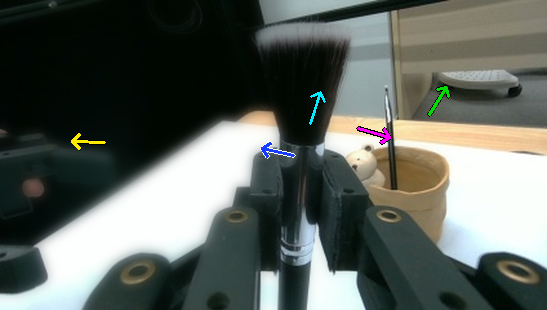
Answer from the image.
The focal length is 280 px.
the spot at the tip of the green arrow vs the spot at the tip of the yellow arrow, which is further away the spot at the tip of the green arrow
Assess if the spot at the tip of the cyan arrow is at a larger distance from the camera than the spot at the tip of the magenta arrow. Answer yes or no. no
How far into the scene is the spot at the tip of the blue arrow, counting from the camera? about 0.51 metres
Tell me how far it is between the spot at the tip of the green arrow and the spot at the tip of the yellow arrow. about 2.08 metres
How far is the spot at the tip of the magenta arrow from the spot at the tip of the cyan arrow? about 0.21 metres
